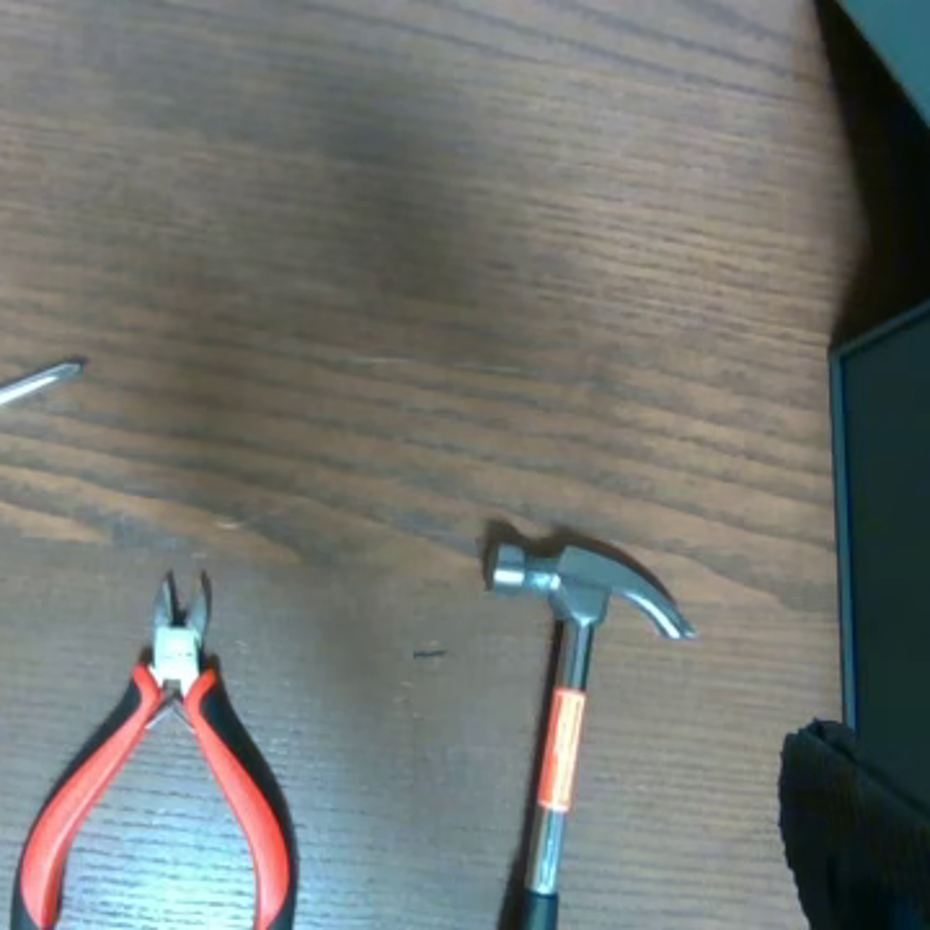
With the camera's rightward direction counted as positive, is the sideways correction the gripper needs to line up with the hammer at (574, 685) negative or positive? Positive.
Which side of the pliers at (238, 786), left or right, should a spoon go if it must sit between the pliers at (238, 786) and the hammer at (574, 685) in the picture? Right.
